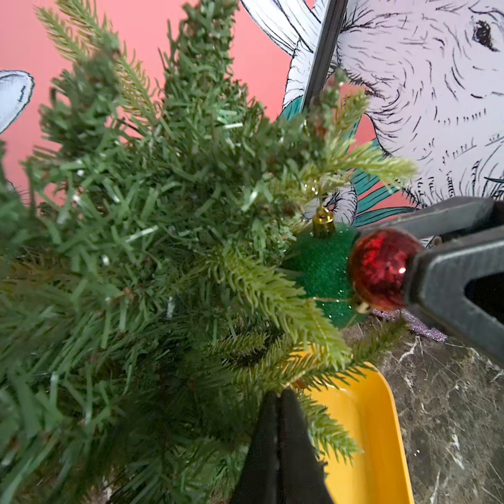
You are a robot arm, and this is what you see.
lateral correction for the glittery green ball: right
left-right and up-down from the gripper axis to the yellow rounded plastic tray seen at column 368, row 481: 0.11 meters right, then 0.31 meters down
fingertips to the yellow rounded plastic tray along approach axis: 0.12 meters
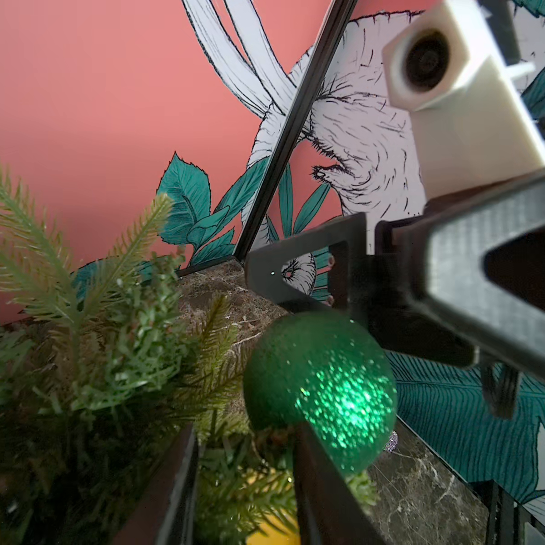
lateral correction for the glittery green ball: right
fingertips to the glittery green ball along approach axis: 0.01 meters
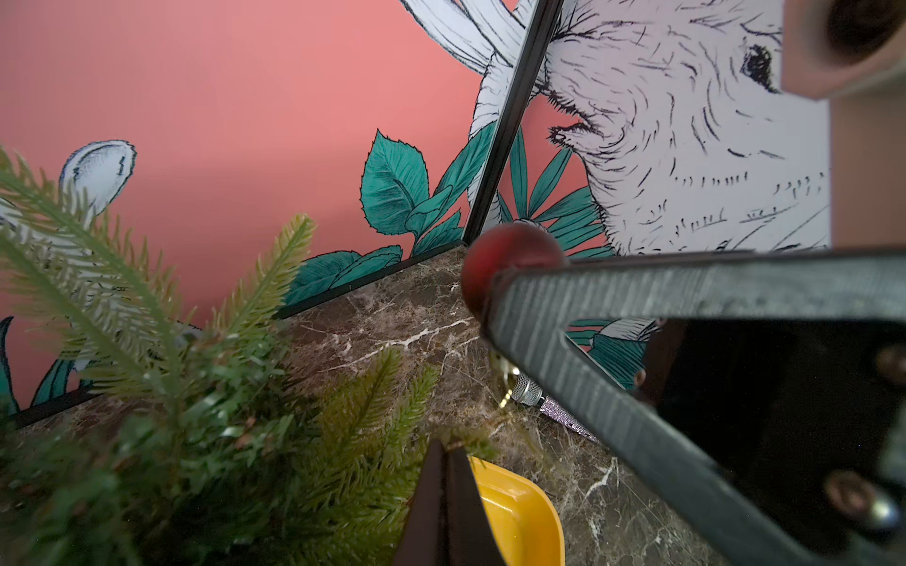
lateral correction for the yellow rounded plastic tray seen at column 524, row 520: right
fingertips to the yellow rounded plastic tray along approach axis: 0.16 meters
